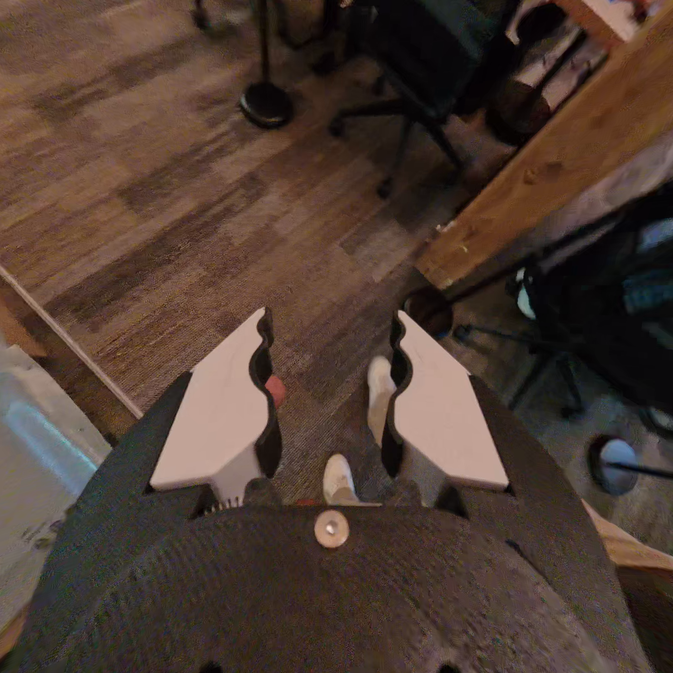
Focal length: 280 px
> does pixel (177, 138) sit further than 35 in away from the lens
Yes
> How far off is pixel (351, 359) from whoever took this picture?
117.2 cm
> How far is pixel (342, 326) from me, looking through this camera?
119.6 cm
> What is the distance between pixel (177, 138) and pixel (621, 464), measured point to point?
242.7 cm
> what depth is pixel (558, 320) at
119.6 cm
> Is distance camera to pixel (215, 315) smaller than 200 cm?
Yes
